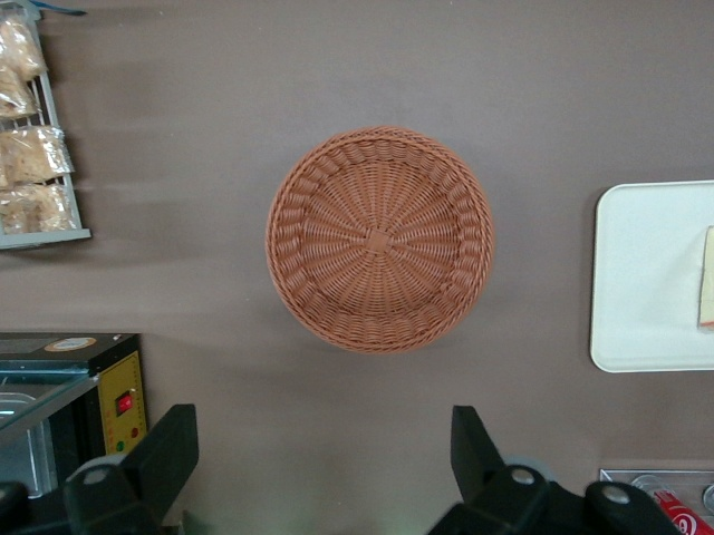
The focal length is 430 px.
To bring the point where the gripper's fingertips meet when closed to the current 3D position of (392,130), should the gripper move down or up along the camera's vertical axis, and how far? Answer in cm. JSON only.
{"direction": "up", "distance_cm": 22.7}

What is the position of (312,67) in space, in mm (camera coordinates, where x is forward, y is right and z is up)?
(576, -63, 275)

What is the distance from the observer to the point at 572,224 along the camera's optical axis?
0.591 metres

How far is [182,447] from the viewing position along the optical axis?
0.136 meters

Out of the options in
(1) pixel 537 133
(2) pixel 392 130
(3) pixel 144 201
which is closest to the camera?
(2) pixel 392 130

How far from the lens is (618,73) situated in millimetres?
556

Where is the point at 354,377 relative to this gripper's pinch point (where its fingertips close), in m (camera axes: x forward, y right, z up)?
(0.483, 0.003, -0.103)

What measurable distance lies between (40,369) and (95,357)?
0.210 feet

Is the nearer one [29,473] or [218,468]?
[29,473]

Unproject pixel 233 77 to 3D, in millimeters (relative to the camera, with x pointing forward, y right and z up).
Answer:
(584, -171, 266)

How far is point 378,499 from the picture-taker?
2.223 feet

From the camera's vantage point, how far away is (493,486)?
0.330 ft

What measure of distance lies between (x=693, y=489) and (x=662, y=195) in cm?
44.1

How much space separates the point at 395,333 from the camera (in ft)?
1.937

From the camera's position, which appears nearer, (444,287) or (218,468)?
(444,287)

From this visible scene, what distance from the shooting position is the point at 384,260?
602 millimetres

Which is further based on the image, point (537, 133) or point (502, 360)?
point (502, 360)

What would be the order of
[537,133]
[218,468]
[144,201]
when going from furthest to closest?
[218,468], [144,201], [537,133]

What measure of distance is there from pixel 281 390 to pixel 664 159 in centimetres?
62.4

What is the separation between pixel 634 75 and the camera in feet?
1.822

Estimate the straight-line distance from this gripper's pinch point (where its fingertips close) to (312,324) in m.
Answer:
0.421

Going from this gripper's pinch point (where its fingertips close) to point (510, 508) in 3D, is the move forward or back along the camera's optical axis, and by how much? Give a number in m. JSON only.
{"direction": "back", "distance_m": 0.072}

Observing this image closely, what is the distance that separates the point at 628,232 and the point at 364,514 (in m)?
0.576

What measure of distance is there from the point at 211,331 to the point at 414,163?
0.382m

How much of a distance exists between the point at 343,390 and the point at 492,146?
40.9cm

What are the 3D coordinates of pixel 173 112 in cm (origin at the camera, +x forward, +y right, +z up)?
(59.6, -25.8, 22.4)

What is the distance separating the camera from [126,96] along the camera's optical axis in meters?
0.596
